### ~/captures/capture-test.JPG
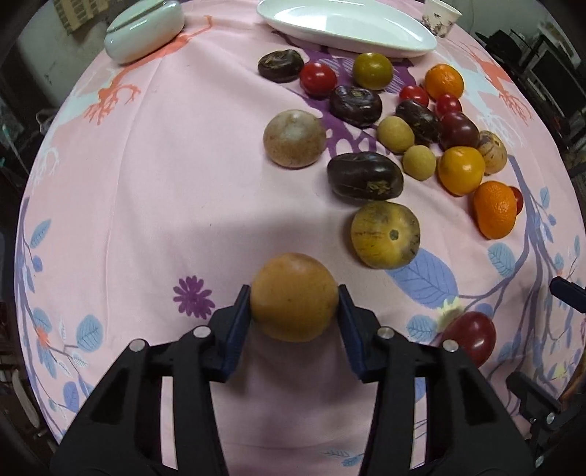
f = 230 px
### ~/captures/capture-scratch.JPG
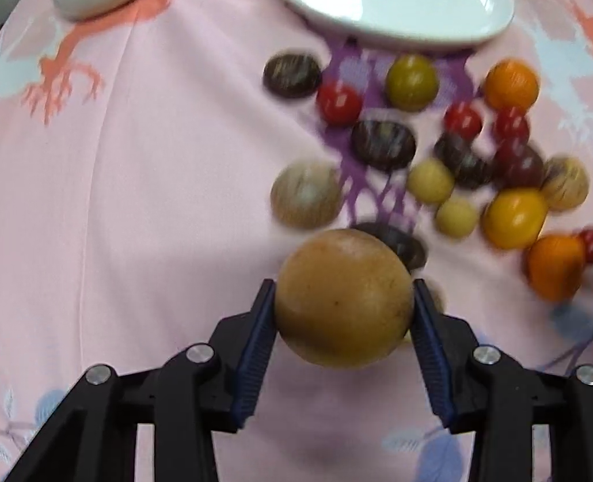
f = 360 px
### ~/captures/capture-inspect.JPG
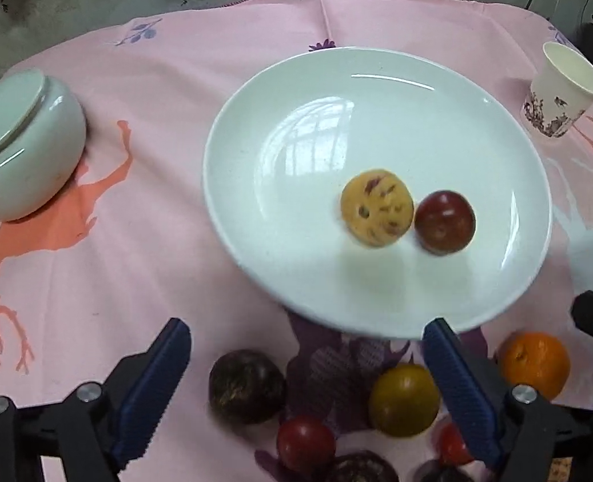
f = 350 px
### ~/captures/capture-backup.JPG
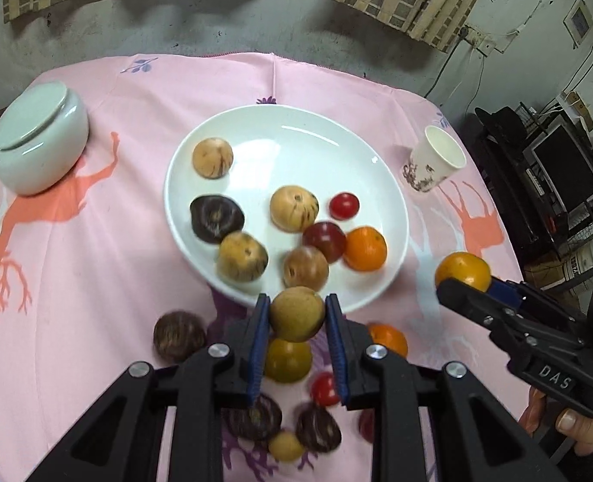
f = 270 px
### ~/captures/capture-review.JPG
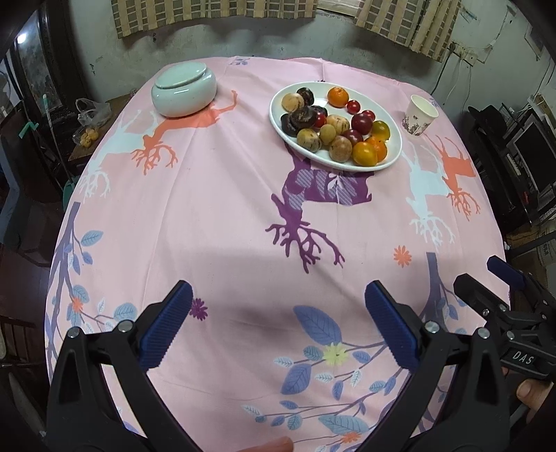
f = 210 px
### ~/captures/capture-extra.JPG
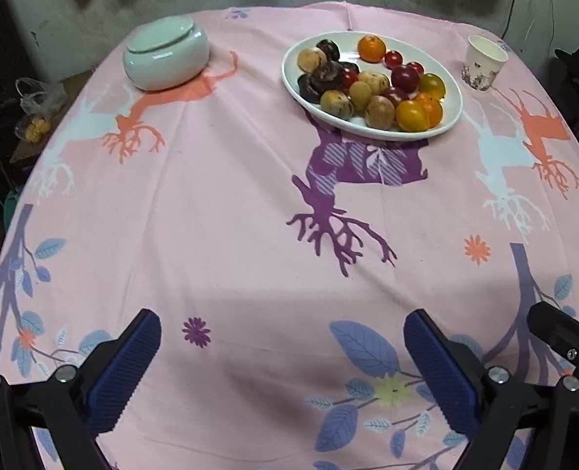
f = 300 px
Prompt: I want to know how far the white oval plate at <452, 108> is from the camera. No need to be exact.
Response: 13 inches

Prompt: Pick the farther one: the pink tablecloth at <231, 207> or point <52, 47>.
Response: point <52, 47>

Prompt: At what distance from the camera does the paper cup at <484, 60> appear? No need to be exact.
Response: 13 inches

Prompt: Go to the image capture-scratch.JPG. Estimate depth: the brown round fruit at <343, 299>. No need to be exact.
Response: 4 inches

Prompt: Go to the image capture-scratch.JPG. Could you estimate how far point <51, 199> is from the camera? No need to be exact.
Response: 8 inches

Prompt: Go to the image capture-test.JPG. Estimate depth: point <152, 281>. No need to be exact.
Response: 5 inches

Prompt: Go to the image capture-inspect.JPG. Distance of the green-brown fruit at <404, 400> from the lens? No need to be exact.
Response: 6 inches

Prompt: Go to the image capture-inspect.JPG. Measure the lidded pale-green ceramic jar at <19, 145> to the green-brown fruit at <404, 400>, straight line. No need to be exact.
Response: 12 inches

